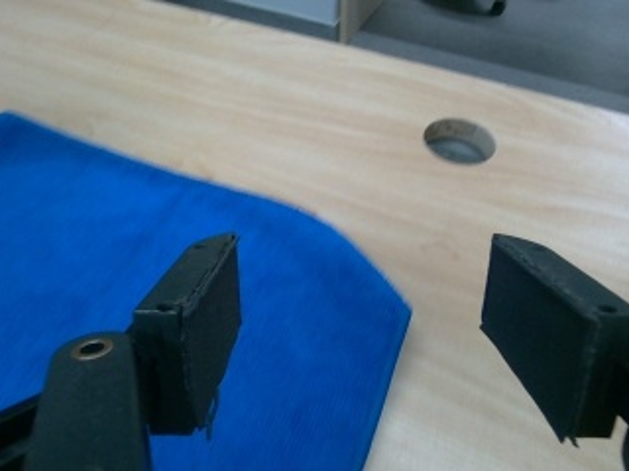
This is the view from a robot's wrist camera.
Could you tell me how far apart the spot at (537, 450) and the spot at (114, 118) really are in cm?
32
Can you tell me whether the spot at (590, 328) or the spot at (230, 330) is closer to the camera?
spot at (590, 328)
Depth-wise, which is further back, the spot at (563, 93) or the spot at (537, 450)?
spot at (563, 93)
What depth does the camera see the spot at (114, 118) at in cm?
31
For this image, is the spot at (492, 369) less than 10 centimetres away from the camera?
no
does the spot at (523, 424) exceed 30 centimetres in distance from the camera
no
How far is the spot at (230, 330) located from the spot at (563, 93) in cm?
153
